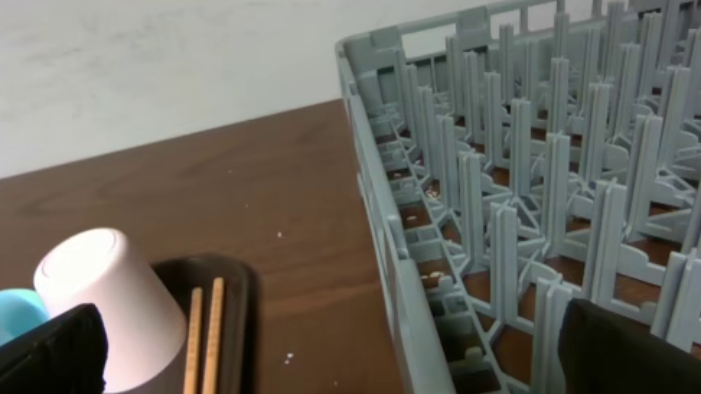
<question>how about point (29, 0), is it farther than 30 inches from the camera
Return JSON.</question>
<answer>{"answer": false}</answer>
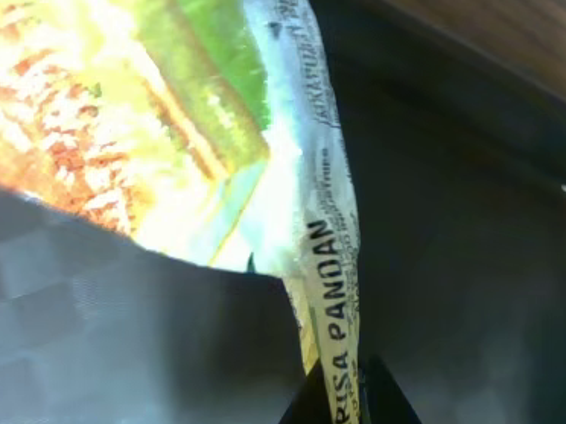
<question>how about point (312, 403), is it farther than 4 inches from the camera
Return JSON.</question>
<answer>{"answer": false}</answer>
